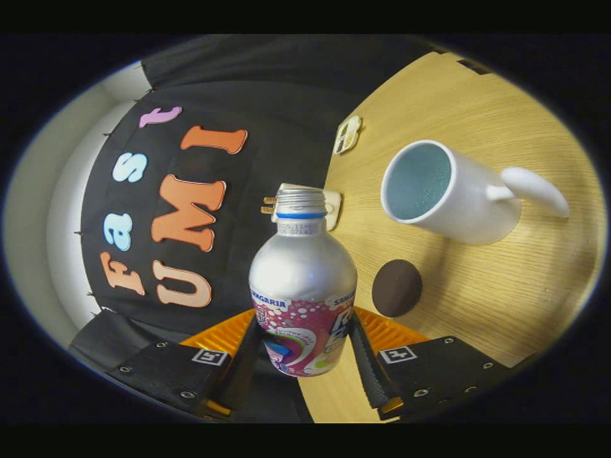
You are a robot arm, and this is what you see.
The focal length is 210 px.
camera-to-round dark brown coaster distance ... 19 centimeters
the silver bottle grip opening ... 6 centimeters
distance between the round dark brown coaster near (396, 285) and the silver bottle near (302, 280) ... 14 centimeters
